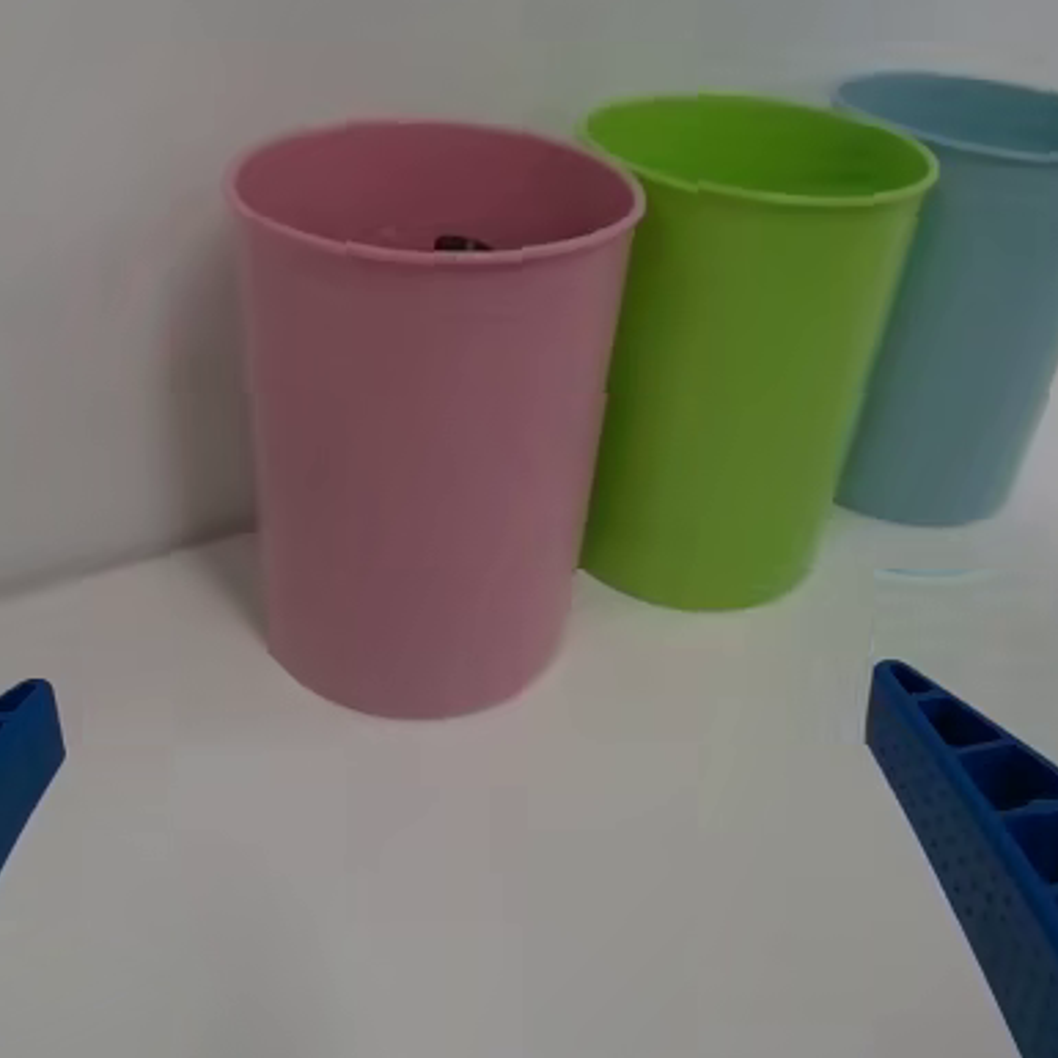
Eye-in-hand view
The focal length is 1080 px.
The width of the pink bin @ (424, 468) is 14.3 centimetres.
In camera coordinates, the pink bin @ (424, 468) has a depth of 41.3 centimetres.
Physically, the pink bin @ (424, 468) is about 26.7 centimetres in length.
